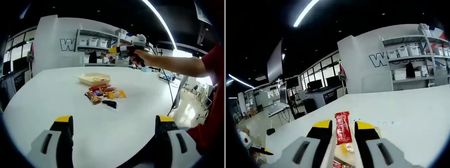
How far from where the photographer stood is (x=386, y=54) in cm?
141.3

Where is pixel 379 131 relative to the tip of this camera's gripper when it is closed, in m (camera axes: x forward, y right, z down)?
(0.106, 0.139, 0.120)

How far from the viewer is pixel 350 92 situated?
270.4cm

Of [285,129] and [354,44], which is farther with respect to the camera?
[354,44]

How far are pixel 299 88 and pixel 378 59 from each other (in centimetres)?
524.9

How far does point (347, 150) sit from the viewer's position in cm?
18.5

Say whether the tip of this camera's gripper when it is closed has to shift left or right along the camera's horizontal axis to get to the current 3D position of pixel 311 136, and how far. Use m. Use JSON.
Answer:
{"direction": "left", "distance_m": 0.043}

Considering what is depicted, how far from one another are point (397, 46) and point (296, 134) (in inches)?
108.50

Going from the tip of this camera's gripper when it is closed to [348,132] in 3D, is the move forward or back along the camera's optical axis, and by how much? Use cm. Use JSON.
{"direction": "back", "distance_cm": 4.0}

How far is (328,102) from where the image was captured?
223.5 centimetres

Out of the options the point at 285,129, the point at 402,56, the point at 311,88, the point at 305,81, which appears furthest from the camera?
the point at 305,81

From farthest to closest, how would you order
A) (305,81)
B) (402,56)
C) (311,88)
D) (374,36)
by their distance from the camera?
(305,81) → (311,88) → (374,36) → (402,56)

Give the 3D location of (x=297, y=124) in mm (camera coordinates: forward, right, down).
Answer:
(447, -353, 291)

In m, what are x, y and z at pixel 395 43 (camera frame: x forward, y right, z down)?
(1.505, 1.599, -1.330)

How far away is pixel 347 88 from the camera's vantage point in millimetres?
2760

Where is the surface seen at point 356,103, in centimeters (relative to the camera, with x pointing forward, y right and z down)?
(69.3, 14.1, 15.2)

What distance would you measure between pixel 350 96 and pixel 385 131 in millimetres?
733

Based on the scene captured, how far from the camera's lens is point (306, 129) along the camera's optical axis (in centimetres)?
39.0

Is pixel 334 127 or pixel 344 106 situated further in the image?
pixel 344 106

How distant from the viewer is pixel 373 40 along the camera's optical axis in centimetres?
198.4

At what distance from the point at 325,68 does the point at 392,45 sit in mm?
3540

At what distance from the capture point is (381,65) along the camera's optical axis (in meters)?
2.080

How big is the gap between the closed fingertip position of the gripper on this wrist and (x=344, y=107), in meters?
0.549

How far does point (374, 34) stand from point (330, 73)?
2.870 m

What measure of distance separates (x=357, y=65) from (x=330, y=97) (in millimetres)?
1370

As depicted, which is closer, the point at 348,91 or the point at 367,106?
the point at 367,106

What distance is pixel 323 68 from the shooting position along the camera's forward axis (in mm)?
4144
